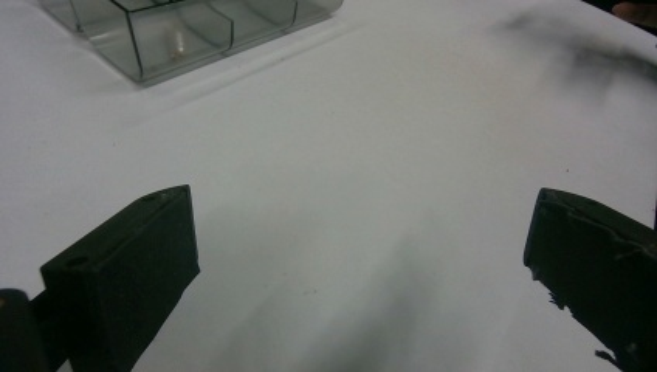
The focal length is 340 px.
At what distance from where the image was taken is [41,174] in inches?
5.53

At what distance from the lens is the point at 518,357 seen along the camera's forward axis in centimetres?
13.4

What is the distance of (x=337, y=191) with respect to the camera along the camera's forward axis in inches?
6.61

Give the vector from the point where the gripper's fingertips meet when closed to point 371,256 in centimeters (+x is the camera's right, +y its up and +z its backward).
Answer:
(0.9, -2.5, -3.6)

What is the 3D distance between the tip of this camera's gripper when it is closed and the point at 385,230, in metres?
0.052

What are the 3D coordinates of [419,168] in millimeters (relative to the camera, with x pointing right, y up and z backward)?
(53, 10, -192)

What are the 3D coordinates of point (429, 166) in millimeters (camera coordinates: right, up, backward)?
(60, 11, -194)

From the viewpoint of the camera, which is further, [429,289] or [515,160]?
[515,160]

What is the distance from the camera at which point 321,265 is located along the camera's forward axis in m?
0.141

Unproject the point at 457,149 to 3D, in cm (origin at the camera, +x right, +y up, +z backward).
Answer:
(8.2, 2.2, -21.0)

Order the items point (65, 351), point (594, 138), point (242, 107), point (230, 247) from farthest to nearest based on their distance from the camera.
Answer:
point (594, 138) → point (242, 107) → point (230, 247) → point (65, 351)

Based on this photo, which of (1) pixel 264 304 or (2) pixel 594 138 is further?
(2) pixel 594 138

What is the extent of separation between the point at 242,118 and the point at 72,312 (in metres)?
0.144

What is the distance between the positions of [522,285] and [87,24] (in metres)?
0.265

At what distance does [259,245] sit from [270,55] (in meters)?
0.149

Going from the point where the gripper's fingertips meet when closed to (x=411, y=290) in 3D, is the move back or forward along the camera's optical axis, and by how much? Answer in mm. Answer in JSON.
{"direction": "forward", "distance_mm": 30}

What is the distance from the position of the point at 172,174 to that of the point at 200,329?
0.238 ft

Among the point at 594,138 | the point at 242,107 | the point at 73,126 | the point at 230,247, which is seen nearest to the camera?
the point at 230,247

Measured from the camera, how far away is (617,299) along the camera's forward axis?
6.4 cm

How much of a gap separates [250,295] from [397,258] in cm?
6.6

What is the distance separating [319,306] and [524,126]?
0.682 feet

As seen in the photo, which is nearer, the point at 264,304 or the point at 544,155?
the point at 264,304

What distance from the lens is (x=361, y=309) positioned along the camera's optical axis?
0.436 ft

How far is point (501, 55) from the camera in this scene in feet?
1.030

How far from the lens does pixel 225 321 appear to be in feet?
0.392

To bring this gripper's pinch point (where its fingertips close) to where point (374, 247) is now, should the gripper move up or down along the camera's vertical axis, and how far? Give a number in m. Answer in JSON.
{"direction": "down", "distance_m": 0.021}

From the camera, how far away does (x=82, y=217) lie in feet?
0.435
